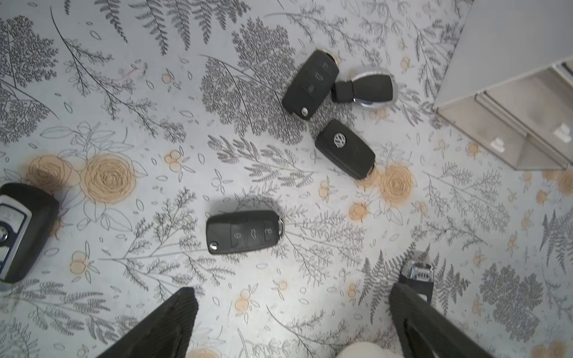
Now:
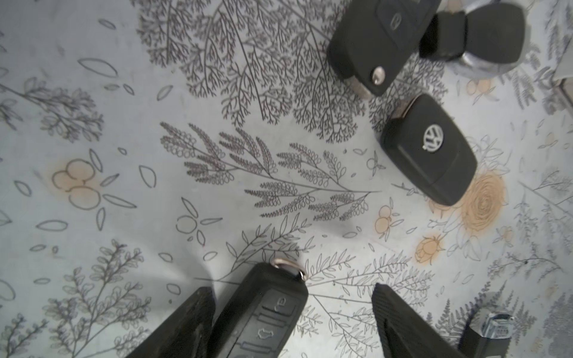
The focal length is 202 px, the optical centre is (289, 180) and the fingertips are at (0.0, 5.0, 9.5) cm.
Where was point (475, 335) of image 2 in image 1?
[404, 278]
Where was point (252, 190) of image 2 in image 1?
[248, 167]
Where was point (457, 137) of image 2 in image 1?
[355, 139]
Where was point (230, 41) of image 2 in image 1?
[238, 100]
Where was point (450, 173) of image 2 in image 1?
[353, 159]
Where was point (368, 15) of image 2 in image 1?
[296, 87]
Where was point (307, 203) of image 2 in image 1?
[277, 176]
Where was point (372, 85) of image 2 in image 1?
[302, 116]
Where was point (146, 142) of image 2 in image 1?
[201, 143]
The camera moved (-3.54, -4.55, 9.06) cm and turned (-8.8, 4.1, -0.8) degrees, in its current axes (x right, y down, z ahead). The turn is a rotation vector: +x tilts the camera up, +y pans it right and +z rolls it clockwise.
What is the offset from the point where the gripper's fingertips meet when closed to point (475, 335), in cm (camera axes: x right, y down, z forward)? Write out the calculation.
Match in image 1: (404, 278)
Lens distortion: small
With the camera's turn undone = (404, 278) rotated by (8.8, -4.1, 0.8) degrees = (379, 241)
Shift in x = 379 - 475 = -96 px
Pixels from centre = 379 - 289 = 90 px
Depth = (focal length * move right - pixels from centre * move ahead) / shift = (202 * (-3.54) - 90 * 9.06) / (-96) = (-715.08 - 815.4) / (-96) = -1530.48 / (-96) = 15.9 cm
Right of the camera: about 14.7 cm
Down from the camera: about 11.5 cm
From the fingertips = (right, down, depth) - fingertips = (14.7, 11.5, 15.9) - (0.0, 5.0, 9.5) = (14.7, 6.5, 6.4) cm
Would the fingertips close on that exact spot? no
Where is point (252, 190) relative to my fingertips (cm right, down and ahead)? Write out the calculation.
Match in image 1: (248, 167)
Lens distortion: small
With the camera's turn undone = (248, 167) rotated by (8.8, -4.1, 0.8) degrees = (232, 134)
Shift in y = 134 - 190 = -56 px
Pixels from centre = 134 - 180 = -46 px
Depth = (focal length * move down - pixels from centre * move ahead) / shift = (202 * (-4.55) - (-46) * 9.06) / (-56) = (-919.1 - (-416.76)) / (-56) = -502.34 / (-56) = 9.0 cm
Right of the camera = (x - centre x) * depth / focal length = (252 - 289) * 9.0 / 202 = -1.6 cm
Down from the camera = (y - centre y) * depth / focal length = (190 - 180) * 9.0 / 202 = 0.4 cm
From the fingertips = (right, down, depth) - fingertips = (-1.6, 0.4, 9.0) - (0.0, 5.0, 9.5) = (-1.6, -4.6, -0.5) cm
Would the fingertips close on that exact spot? no
